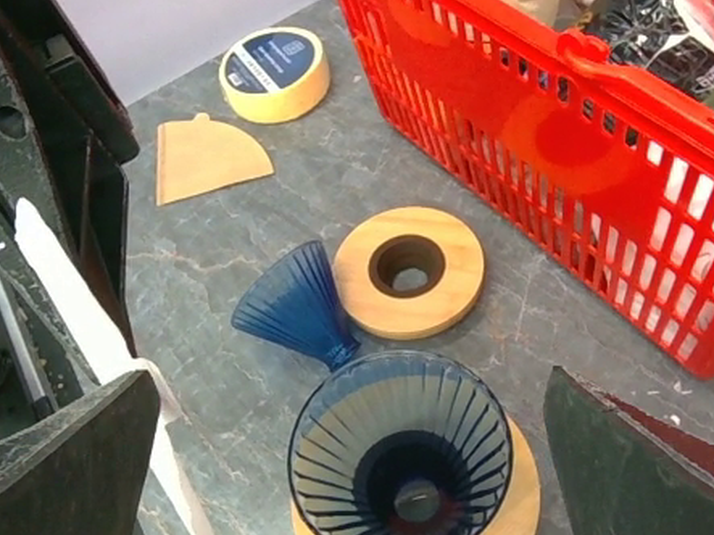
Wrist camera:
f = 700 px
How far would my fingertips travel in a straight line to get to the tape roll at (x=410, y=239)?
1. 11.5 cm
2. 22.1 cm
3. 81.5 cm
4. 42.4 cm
4. 42.4 cm

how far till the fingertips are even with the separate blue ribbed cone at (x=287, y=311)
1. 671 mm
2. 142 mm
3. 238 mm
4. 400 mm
3. 238 mm

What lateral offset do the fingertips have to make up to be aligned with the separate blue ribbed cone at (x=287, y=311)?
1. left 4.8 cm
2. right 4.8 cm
1. left 4.8 cm

